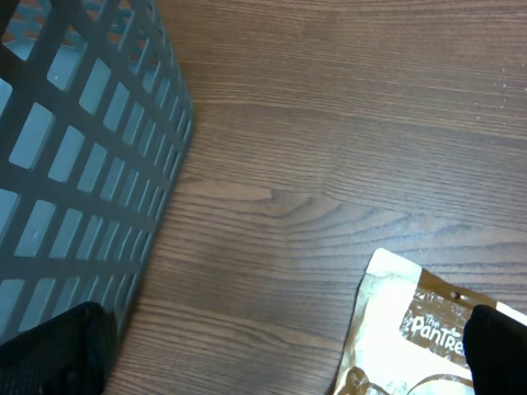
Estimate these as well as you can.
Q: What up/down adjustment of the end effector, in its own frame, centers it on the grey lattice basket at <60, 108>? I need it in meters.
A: Up by 0.038 meters.
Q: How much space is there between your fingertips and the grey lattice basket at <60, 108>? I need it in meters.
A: 0.143 meters.
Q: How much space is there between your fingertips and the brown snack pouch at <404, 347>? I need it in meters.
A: 0.254 meters.
